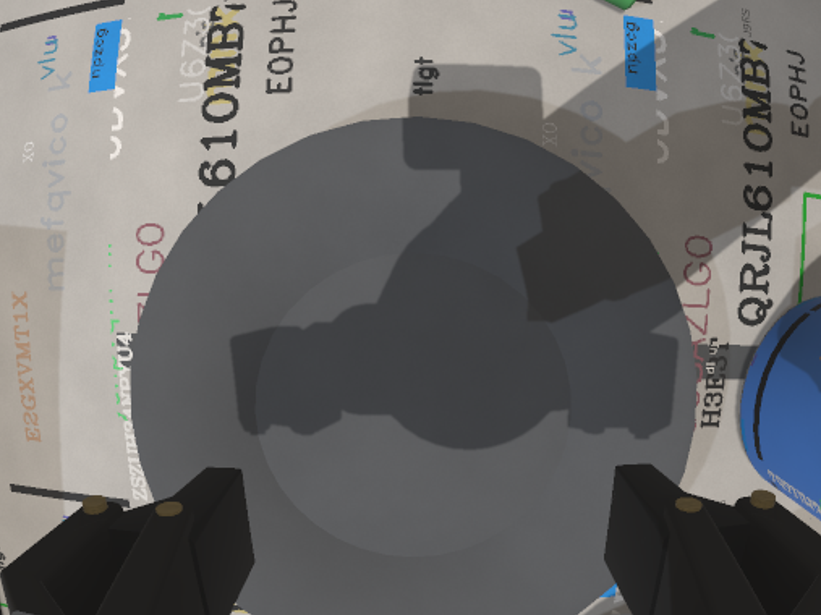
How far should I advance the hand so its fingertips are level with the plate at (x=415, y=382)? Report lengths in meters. approximately 0.065m
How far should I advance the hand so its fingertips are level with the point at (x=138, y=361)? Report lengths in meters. approximately 0.052m
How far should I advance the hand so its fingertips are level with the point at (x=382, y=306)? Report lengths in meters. approximately 0.066m
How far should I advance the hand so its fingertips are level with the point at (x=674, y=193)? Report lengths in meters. approximately 0.073m
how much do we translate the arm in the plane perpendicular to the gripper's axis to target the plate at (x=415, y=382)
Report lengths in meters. left by 0.004m, then up by 0.011m
